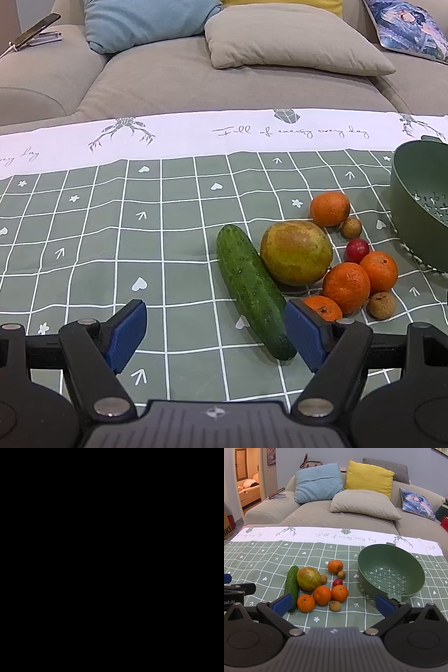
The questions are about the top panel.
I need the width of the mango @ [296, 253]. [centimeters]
6.2 cm
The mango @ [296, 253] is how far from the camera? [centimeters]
29.4 cm
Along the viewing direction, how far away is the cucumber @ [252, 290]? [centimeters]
29.0 cm
